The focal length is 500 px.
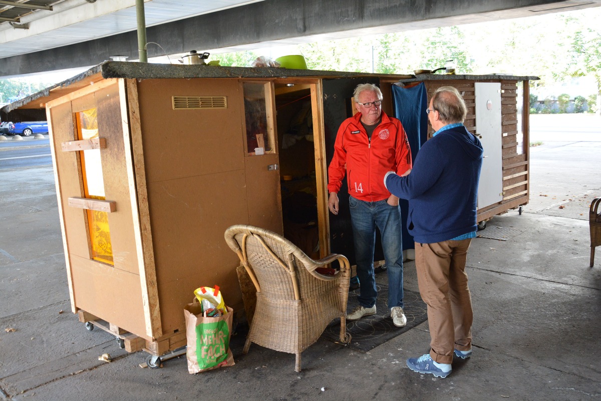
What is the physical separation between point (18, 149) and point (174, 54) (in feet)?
52.9

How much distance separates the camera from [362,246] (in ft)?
14.3

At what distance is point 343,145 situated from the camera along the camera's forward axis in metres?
4.35

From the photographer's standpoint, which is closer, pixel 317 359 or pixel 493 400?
pixel 493 400

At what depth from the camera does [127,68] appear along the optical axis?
3.27 meters

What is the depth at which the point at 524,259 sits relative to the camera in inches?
234

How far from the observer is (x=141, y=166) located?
3516mm

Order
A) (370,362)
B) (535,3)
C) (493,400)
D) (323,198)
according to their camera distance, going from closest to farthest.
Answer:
(493,400) → (370,362) → (323,198) → (535,3)

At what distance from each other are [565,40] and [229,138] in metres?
30.7

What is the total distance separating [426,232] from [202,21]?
982 centimetres

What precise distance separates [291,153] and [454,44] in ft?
79.7

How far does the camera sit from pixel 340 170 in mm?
4484

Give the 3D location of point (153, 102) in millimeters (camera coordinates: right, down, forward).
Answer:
(-1044, -697, 3568)

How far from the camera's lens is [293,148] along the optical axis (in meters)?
6.27

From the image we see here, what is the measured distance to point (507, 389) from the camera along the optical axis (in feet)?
10.5

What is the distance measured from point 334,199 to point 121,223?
1757 mm

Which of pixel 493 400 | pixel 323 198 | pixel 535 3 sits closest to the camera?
pixel 493 400

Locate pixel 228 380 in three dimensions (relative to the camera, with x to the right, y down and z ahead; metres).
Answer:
(-0.50, 1.25, 3.51)

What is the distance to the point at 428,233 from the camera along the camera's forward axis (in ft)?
10.7

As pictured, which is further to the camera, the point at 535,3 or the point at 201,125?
the point at 535,3

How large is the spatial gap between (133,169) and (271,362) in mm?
1718

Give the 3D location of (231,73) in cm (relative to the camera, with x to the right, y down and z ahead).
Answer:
(-53, -97, 386)
